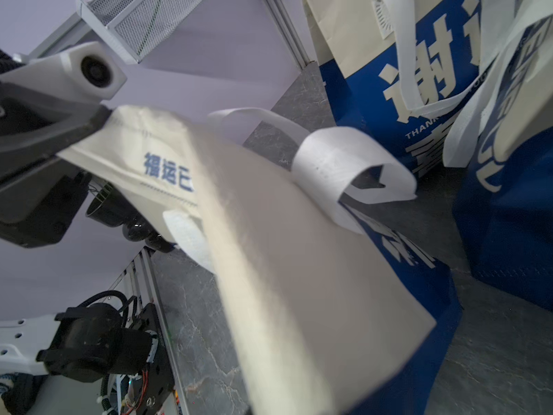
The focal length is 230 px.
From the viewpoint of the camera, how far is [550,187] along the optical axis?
0.121m

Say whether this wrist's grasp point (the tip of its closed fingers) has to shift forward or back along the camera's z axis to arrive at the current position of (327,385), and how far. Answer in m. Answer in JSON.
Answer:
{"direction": "back", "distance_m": 0.043}

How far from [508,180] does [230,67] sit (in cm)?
68.1

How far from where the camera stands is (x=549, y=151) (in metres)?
0.111

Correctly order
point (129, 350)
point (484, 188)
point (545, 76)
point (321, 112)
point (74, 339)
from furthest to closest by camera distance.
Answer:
point (321, 112), point (129, 350), point (74, 339), point (484, 188), point (545, 76)

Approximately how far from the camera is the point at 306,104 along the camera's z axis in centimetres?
59.1

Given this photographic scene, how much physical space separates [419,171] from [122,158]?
0.974ft

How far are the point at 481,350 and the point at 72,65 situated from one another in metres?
0.389

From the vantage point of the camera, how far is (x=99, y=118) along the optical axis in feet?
0.378

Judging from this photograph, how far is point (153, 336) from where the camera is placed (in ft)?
1.504

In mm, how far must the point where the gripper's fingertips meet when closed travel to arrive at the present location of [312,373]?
45

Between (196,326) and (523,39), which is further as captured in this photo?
(196,326)

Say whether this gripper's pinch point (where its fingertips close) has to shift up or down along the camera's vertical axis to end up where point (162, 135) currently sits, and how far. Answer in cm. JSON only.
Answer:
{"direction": "up", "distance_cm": 7.7}

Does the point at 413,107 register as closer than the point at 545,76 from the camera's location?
No

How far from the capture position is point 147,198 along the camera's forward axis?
0.102m

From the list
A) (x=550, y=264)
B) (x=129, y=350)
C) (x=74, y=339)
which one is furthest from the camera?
(x=129, y=350)

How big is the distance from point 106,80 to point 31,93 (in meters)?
0.073

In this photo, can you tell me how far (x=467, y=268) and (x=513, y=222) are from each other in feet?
0.298

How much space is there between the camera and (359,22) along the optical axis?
173 millimetres

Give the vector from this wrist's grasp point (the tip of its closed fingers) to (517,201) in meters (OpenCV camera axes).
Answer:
(0.140, -0.052, 0.035)

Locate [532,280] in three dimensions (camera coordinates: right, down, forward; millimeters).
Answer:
(216, 58, 181)

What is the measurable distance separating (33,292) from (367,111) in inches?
33.16

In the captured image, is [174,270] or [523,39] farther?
[174,270]

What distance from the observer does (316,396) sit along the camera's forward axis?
5.0 cm

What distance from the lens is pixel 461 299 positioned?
0.731ft

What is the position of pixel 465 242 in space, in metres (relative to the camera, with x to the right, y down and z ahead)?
(0.187, 0.032, 0.217)

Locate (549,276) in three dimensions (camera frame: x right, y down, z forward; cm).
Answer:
(21.5, 5.1, 16.9)
